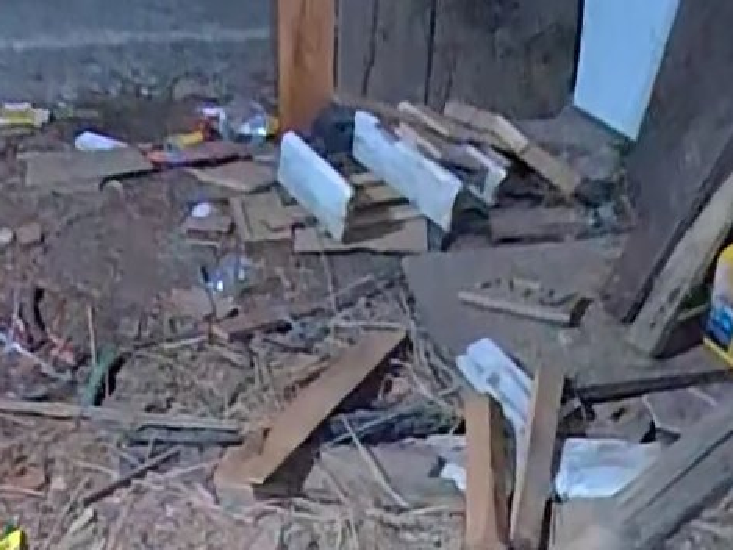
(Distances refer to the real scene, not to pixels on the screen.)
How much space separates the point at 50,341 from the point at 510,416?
0.66 m

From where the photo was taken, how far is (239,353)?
1.33 metres

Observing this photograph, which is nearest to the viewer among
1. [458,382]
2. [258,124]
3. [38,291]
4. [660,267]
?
[458,382]

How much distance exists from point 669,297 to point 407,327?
0.36 m

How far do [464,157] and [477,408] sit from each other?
1.960 feet

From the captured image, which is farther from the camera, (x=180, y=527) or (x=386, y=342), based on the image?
(x=386, y=342)

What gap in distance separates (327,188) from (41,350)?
0.48 m

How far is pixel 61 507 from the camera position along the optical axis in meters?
1.07

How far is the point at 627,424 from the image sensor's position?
1247mm

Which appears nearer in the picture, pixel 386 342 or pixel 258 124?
pixel 386 342

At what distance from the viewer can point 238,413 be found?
45.48 inches

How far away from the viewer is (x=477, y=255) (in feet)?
4.75

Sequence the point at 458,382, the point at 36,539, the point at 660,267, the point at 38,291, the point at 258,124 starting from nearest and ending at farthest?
the point at 36,539 < the point at 458,382 < the point at 660,267 < the point at 38,291 < the point at 258,124

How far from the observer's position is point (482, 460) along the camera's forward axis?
3.608 ft

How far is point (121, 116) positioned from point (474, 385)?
113.3 centimetres

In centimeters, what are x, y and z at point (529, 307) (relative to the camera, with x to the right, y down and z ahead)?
(23.0, 4.5, 141.5)

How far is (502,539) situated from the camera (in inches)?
39.89

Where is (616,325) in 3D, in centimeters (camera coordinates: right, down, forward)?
(33.8, 6.9, 134.8)

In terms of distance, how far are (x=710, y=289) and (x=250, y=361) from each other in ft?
2.00

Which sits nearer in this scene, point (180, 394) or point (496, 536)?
point (496, 536)

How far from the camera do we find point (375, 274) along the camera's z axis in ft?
4.96

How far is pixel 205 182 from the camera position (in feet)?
5.63

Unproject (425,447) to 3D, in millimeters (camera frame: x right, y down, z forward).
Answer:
(69, 200, 1161)
